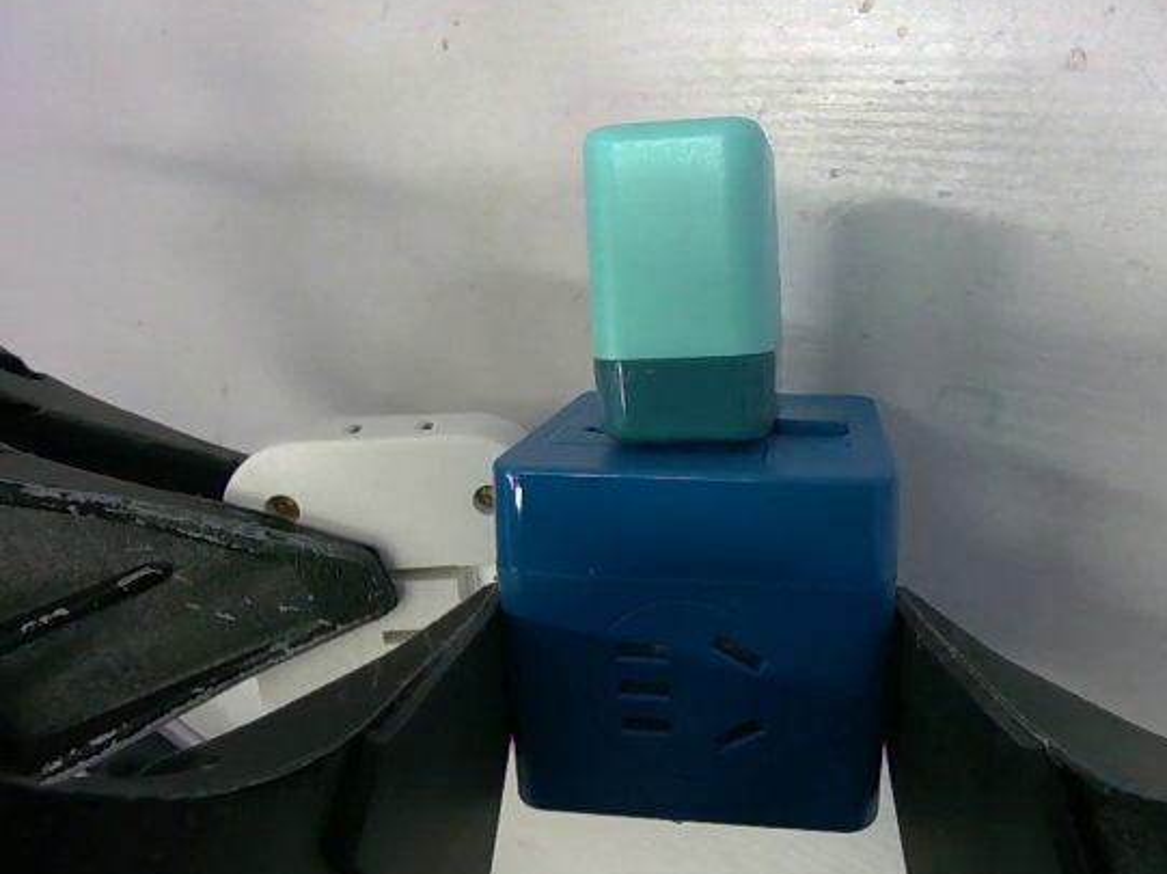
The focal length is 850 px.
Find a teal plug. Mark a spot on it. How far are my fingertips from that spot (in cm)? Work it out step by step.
Where the fingertips would meet: pixel (699, 607), depth: about 14.9 cm
Teal plug: pixel (678, 190), depth: about 11.8 cm
Ahead = object depth - fingertip depth = 11.8 - 14.9 = -3.1 cm
Right of the fingertips: about -0.3 cm
Down from the fingertips: about -6.2 cm
Straight-line distance = sqrt(ahead^2 + right^2 + down^2) = sqrt((-3.1)^2 + (-0.3)^2 + (-6.2)^2) = 6.9 cm
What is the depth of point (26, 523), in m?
0.133
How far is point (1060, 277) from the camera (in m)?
0.155
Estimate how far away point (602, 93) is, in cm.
19.9
